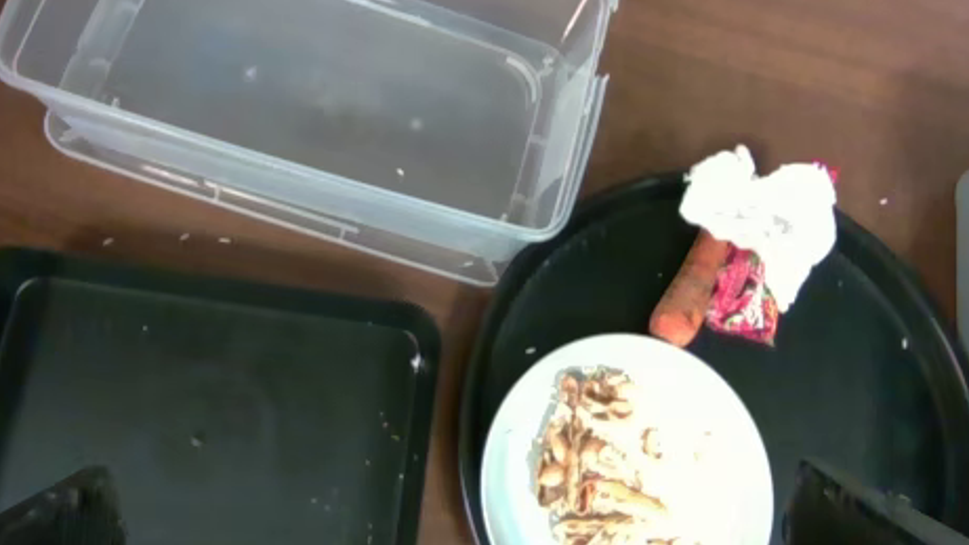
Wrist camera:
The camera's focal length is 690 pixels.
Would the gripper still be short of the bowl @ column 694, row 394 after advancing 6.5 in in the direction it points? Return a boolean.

true

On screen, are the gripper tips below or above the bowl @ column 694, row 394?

below

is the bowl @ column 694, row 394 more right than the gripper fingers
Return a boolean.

true

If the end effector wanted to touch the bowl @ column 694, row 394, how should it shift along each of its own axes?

6.1 in to the right, 8.1 in down, 11.6 in forward

